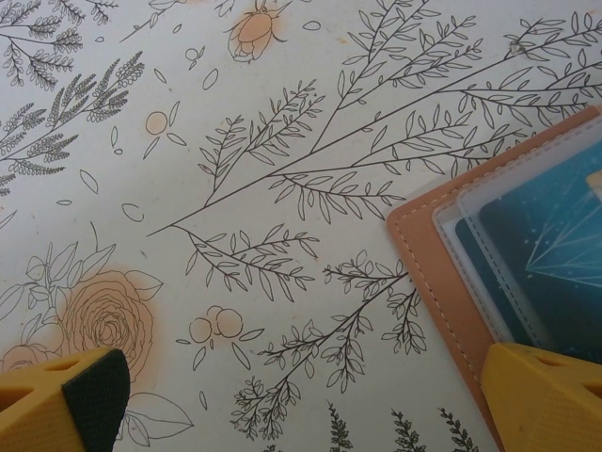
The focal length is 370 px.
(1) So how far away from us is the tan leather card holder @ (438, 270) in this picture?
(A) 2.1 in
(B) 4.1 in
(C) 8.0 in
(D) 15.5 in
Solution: B
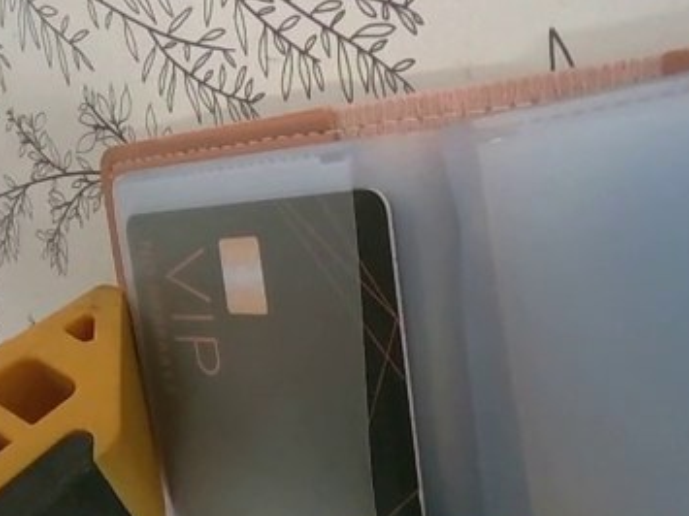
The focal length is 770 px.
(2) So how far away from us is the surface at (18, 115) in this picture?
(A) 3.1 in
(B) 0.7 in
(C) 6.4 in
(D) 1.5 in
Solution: C
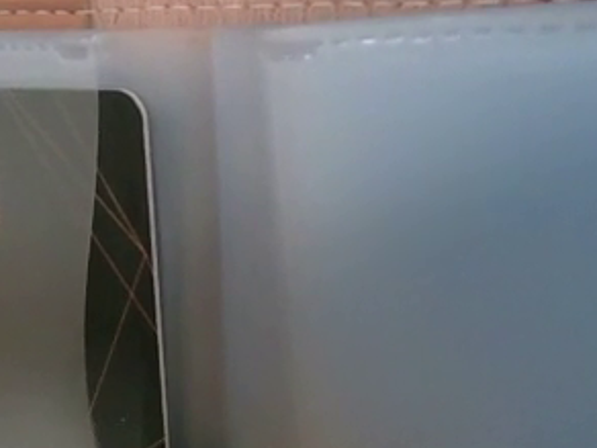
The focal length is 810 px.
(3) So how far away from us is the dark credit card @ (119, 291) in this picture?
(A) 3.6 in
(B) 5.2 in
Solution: A
